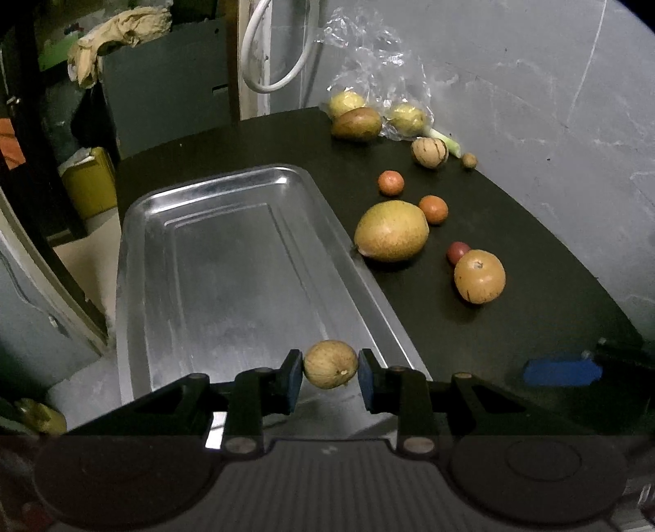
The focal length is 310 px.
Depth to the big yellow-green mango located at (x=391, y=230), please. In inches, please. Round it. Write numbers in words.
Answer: nine inches
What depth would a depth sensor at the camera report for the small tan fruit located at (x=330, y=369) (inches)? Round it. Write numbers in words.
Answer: six inches
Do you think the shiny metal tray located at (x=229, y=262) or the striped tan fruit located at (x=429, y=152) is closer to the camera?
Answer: the shiny metal tray
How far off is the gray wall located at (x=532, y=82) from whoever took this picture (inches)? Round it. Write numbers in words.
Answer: eleven inches
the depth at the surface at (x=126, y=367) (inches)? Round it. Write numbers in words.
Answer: seven inches
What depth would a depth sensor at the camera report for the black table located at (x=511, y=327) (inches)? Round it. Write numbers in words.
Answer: ten inches
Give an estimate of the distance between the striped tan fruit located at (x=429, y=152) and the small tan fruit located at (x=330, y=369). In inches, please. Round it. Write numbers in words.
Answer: thirteen inches
